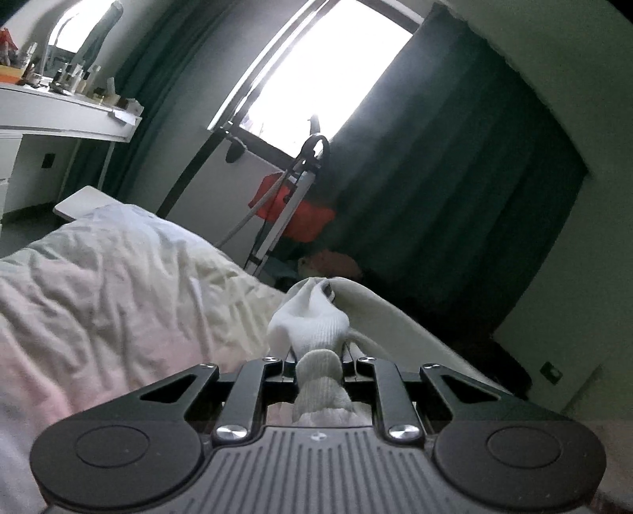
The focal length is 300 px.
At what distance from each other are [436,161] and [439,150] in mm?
70

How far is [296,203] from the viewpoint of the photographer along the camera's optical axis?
1.078 m

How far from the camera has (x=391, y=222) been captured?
61.84 inches

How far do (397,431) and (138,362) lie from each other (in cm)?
30.7

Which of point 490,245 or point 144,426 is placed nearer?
point 144,426

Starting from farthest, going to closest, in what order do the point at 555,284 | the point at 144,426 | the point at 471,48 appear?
the point at 555,284
the point at 471,48
the point at 144,426

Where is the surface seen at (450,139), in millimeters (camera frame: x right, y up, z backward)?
(725, 765, -1433)

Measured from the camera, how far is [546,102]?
1.333 m

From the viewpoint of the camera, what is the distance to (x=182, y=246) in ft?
1.696

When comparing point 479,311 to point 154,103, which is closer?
point 154,103

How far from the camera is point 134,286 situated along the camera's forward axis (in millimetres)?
348

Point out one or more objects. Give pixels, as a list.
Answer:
- ribbed cuff [317, 380]

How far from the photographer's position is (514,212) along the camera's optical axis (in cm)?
156.9

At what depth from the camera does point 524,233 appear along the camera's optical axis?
5.280 ft

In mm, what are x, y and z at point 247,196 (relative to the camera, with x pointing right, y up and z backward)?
(-425, 439, -1579)

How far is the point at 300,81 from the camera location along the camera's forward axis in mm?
1529

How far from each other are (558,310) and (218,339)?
6.458 feet

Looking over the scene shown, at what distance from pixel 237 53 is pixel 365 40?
2.645ft
